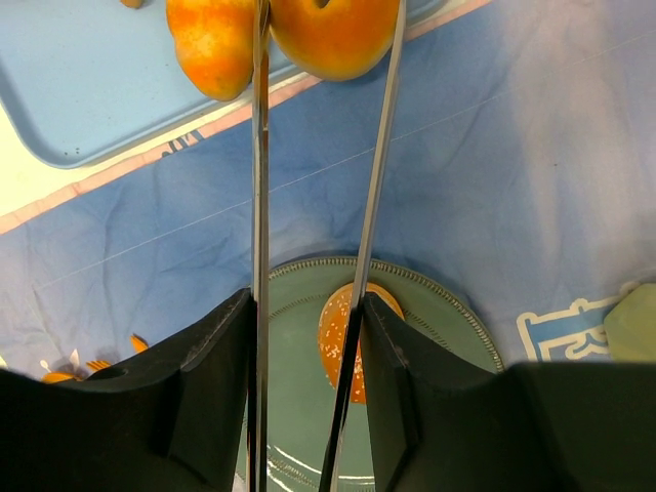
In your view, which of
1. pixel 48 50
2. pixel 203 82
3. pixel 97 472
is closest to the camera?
pixel 97 472

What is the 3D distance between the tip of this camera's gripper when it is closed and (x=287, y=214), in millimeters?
126

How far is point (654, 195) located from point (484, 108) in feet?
0.366

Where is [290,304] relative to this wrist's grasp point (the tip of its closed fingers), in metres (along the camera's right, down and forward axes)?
(-0.017, 0.019, 0.125)

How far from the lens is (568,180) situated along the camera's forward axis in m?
0.236

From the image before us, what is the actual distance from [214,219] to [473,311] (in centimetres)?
18.5

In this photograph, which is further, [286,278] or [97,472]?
[286,278]

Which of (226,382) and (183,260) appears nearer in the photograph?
(226,382)

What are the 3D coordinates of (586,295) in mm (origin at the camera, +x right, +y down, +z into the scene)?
(167, 28, 252)

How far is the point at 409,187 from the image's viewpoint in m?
0.250

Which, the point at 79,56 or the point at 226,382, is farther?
the point at 79,56

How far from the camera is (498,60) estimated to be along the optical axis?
224 mm

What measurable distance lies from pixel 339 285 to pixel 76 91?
0.220m

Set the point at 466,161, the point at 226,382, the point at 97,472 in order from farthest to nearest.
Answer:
the point at 466,161 → the point at 226,382 → the point at 97,472

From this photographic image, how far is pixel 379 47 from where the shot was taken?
0.198 m

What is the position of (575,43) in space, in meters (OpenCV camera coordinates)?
(0.138, -0.114, 0.217)

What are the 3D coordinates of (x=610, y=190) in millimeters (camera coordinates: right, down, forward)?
(169, -37, 234)

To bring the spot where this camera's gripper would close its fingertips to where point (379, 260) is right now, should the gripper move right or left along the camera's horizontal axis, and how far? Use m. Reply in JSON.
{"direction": "right", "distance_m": 0.041}

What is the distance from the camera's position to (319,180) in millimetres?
257

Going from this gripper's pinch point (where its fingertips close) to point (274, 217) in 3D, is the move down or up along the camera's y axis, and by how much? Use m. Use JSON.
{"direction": "up", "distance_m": 0.040}

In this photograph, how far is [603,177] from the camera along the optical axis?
232 millimetres

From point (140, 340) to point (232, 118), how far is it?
0.608 feet

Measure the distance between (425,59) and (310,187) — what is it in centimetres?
10.1

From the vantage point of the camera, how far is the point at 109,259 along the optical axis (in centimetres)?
29.8

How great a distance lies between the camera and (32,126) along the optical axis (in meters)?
0.278

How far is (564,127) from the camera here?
0.749 feet

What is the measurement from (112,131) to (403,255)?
214 mm
